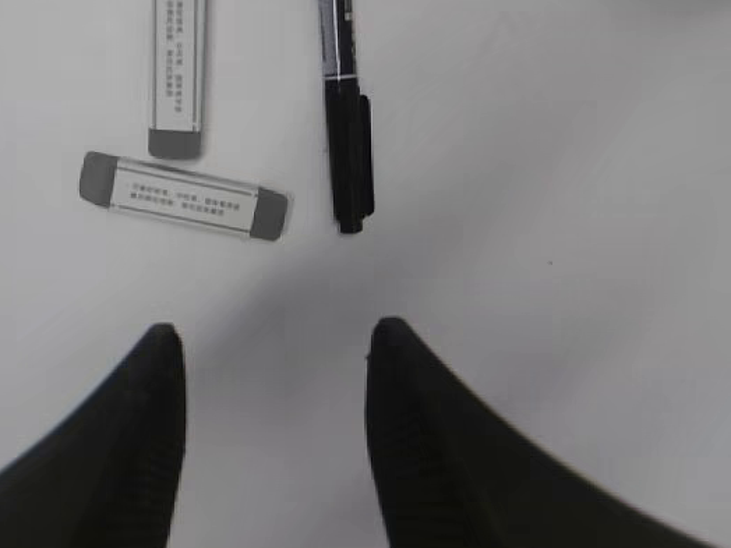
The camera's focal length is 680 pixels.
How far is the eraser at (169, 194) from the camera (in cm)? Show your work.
Physical span ≈ 6.4 cm
Edges: (82, 177), (285, 217)
Apparent span = √((285 - 82)² + (217 - 177)²) = 207 px
Distance from the camera = focal length · physical span / apparent span = 680 · 6.4 / 207 = 21.0 cm
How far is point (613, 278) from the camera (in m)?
0.241
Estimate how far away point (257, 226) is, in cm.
21.6
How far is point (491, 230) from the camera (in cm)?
23.3
